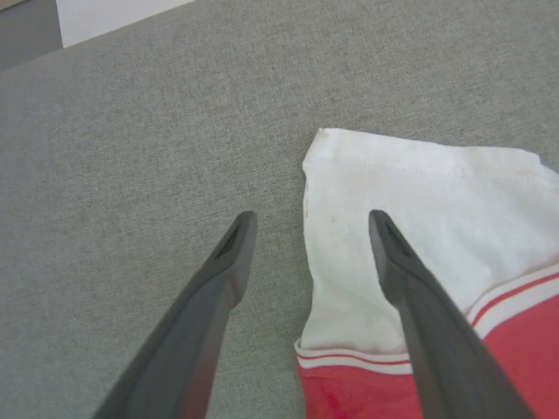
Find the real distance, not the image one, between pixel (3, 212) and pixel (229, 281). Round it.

0.20 m

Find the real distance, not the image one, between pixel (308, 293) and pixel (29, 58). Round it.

0.25 m

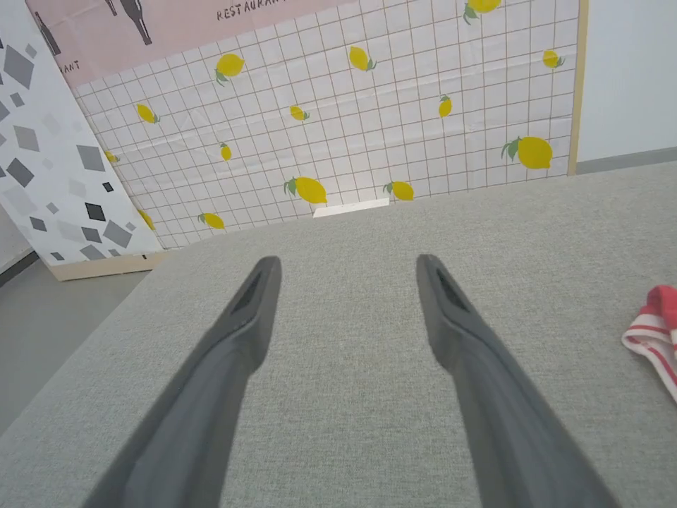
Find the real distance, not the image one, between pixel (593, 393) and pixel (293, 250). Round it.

0.31 m

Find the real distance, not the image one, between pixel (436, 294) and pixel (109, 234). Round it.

1.42 m

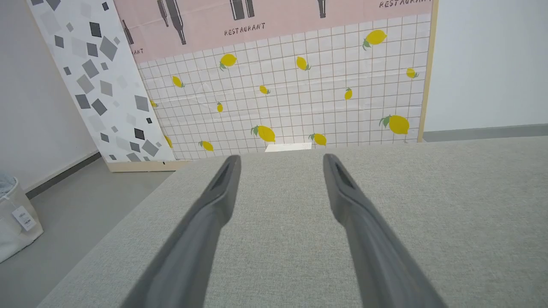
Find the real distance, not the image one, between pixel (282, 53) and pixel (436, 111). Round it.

0.83 m

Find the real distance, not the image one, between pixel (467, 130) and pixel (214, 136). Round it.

1.32 m

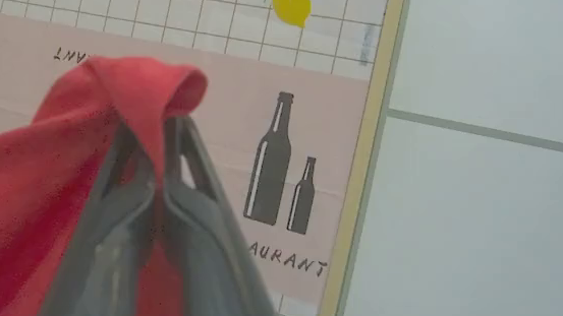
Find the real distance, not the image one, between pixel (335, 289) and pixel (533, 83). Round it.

0.45 m

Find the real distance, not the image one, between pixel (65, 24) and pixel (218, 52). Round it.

0.26 m

